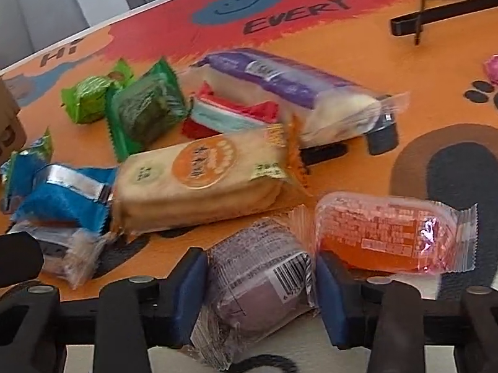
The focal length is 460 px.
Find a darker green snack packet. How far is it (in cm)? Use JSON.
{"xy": [141, 111], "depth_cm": 26.5}
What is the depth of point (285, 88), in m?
0.223
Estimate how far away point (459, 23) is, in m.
0.301
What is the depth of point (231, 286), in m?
0.126
